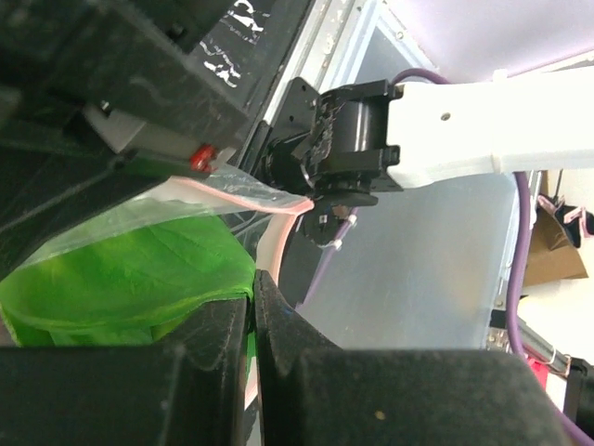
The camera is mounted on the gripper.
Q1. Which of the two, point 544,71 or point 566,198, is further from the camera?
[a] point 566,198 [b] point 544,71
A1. [a]

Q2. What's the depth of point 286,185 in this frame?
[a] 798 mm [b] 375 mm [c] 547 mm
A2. [b]

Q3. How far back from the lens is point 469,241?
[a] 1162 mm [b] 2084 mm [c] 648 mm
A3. [c]

